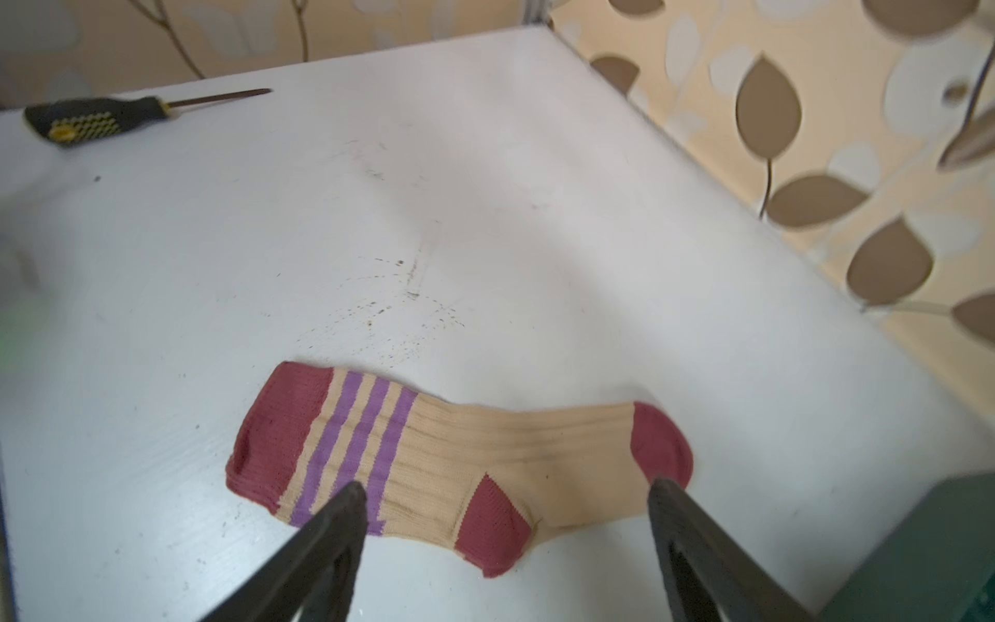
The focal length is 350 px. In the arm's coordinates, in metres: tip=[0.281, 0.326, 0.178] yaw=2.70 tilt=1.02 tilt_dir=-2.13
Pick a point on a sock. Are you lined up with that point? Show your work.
Sock: at (478, 480)
Going straight down, the gripper lands at: (458, 516)
Offset right in the picture ≈ 0.014 m
Offset up in the picture ≈ 0.020 m
Picture right, in the arm's axes = (cos(yaw), sin(yaw)) = (cos(2.70), sin(2.70)) = (-0.904, 0.427)
Picture up, in the arm's axes = (-sin(yaw), cos(yaw)) = (-0.427, -0.904)
Move = offset right × picture right + offset up × picture up = 0.014 × (-0.904, 0.427) + 0.020 × (-0.427, -0.904) = (-0.021, -0.012) m
New position = tip + move = (0.281, 0.326) + (-0.021, -0.012) = (0.260, 0.314) m
Distance to move = √((-0.021)² + (-0.012)²) = 0.024 m
Lined up (within 0.02 m)? 0.024 ≥ 0.02, so no
